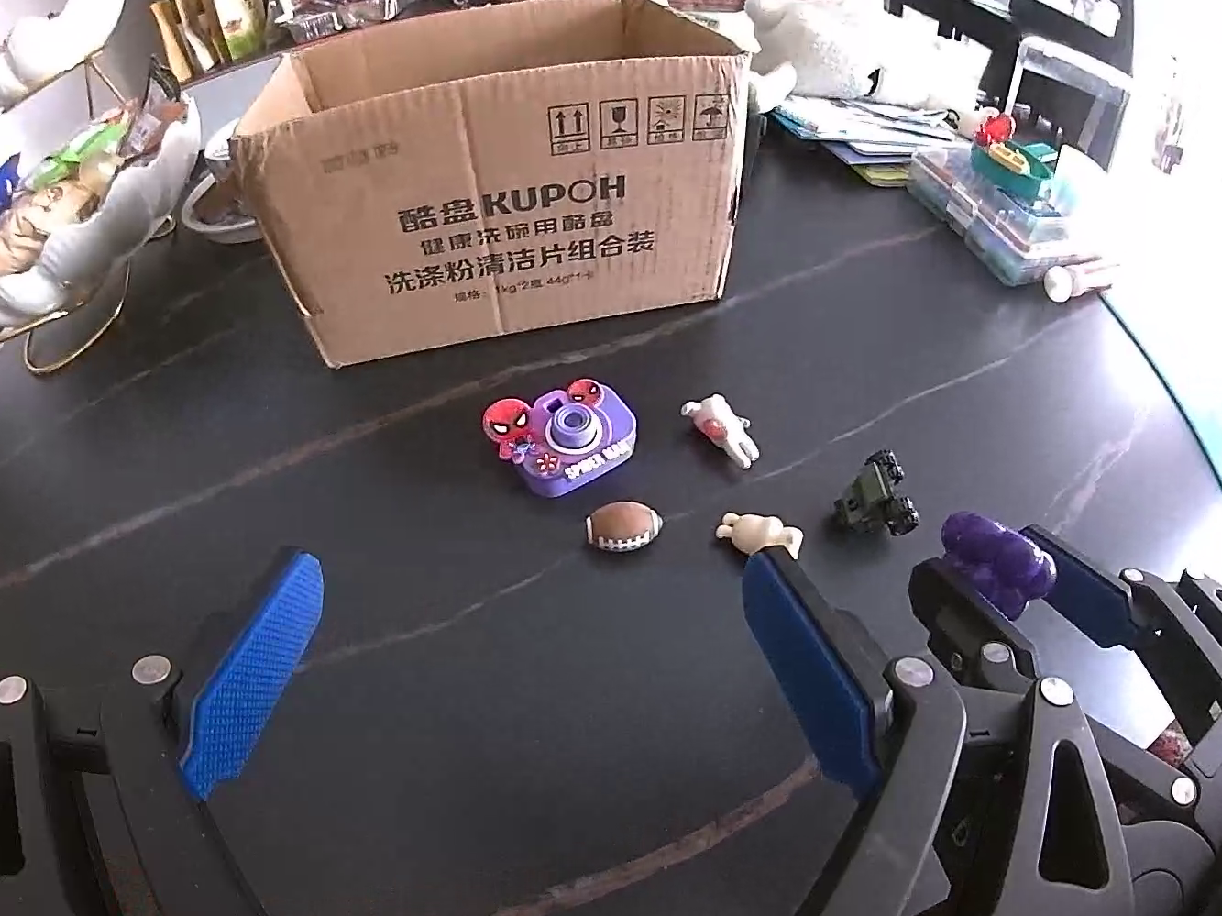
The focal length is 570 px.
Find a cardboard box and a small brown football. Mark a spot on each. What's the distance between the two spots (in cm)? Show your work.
Cardboard box: pixel (510, 167), depth ≈ 23.1 cm
Small brown football: pixel (622, 527), depth ≈ 21.9 cm
Offset in the image plane ≈ 15.8 cm
Depth offset = 23.1 - 21.9 = 1.2 cm
Straight-line distance = √(offset in the image plane² + depth offset²) = √(15.8² + 1.2²) = 15.8 cm
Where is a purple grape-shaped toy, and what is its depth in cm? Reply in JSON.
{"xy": [994, 556], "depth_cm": 10.5}
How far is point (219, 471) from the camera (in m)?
0.280
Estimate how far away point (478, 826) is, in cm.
16.3
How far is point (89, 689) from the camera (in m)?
0.197
